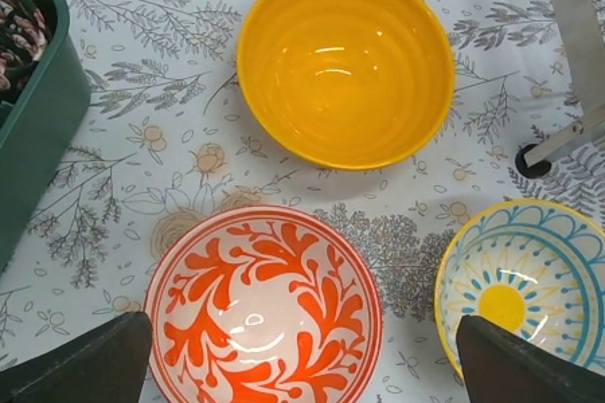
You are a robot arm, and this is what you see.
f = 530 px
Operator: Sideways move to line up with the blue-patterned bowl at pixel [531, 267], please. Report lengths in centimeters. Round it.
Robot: From here, 14 centimeters to the right.
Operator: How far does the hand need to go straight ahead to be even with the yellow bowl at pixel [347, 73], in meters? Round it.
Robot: Still 0.23 meters.
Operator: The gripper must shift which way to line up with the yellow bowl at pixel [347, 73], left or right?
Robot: Easy: right.
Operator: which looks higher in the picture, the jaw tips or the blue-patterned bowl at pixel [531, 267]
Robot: In the picture, the blue-patterned bowl at pixel [531, 267] appears higher than the jaw tips.
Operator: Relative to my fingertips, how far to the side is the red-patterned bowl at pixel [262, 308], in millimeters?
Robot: 24 millimeters to the left.
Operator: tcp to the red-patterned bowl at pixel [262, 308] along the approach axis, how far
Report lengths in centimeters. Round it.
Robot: I'd say 9 centimeters.
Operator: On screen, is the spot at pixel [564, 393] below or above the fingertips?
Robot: The spot at pixel [564, 393] appears below the fingertips in the picture.
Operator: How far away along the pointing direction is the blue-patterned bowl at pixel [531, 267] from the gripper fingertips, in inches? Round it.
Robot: 5 inches forward.
